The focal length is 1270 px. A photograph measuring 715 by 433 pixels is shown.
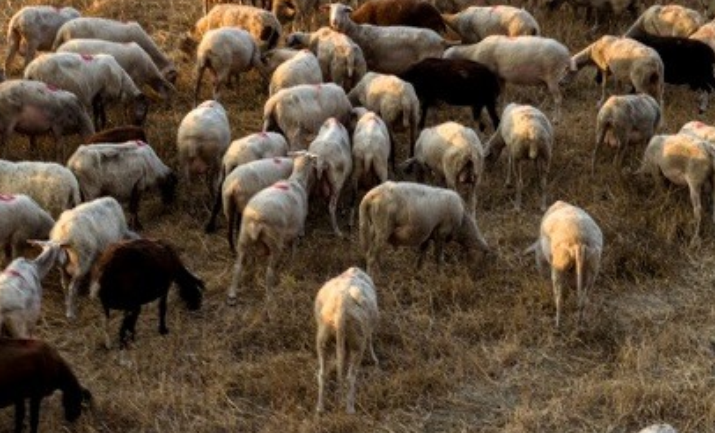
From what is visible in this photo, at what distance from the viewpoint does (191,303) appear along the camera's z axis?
9257 mm

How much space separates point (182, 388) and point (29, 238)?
1.93 metres

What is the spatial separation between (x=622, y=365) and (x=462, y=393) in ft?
3.68

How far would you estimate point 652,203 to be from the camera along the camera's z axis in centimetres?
1105

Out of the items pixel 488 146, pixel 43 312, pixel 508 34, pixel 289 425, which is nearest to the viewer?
pixel 289 425

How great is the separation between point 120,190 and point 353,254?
1.97 metres

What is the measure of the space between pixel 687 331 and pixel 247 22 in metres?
6.52

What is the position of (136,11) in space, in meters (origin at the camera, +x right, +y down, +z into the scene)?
(-2.80, -2.60, 15.87)

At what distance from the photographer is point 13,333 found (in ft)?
27.0

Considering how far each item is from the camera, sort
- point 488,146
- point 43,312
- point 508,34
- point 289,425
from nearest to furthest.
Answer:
point 289,425, point 43,312, point 488,146, point 508,34

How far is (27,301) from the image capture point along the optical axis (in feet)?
27.1

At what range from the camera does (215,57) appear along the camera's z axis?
12850 mm

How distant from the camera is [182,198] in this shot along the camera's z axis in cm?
1115

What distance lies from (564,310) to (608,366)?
74cm

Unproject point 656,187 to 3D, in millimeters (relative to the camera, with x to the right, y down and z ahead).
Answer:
(2615, -263, 11260)

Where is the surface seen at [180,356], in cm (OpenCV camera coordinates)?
(-121, 95, 876)

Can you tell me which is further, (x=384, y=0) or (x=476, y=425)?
(x=384, y=0)

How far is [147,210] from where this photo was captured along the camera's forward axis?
10918 millimetres

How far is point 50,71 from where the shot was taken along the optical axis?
1190 centimetres

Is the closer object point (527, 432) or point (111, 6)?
point (527, 432)

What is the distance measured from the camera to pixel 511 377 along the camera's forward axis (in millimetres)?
8606

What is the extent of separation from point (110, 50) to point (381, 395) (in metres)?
5.82

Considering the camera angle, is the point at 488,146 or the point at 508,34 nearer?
the point at 488,146
